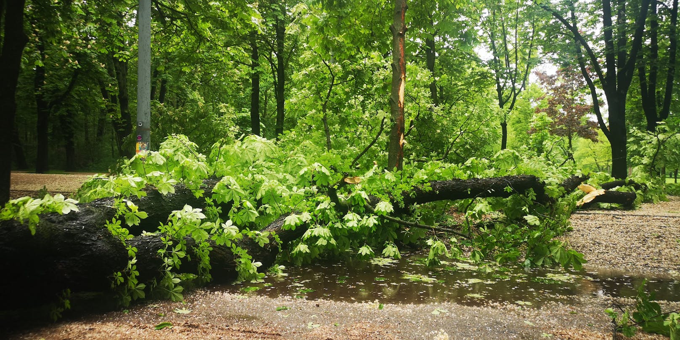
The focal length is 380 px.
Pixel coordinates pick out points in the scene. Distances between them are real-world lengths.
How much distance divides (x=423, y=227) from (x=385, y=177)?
98 cm

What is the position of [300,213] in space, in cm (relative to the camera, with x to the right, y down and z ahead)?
(-53, 58, 503)

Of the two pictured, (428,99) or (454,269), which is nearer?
(454,269)

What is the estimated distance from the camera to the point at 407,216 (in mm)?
5902

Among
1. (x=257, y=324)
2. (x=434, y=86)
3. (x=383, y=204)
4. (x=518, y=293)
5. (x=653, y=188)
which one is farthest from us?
(x=434, y=86)

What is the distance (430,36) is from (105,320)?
6049mm

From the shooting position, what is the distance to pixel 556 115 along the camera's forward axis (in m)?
25.8

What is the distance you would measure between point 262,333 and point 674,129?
1368 cm

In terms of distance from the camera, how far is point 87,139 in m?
31.3

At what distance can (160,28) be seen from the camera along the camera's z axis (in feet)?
33.8

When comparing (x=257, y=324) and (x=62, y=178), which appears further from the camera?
(x=62, y=178)

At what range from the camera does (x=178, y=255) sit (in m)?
3.45

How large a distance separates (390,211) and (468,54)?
42.3 ft

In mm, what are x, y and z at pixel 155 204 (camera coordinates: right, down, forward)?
(-2110, 398, 4312)

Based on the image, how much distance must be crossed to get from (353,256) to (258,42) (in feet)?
37.3

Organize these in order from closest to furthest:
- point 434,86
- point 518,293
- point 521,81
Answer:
point 518,293
point 434,86
point 521,81

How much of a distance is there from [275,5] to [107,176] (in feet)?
32.9

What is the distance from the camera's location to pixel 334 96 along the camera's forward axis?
329 inches

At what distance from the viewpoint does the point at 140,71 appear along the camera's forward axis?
650 cm

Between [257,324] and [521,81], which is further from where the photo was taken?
[521,81]

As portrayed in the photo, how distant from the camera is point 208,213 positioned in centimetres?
488

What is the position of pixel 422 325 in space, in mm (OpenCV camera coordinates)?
(650, 1232, 2975)

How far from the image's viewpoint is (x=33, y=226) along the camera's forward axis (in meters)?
2.61
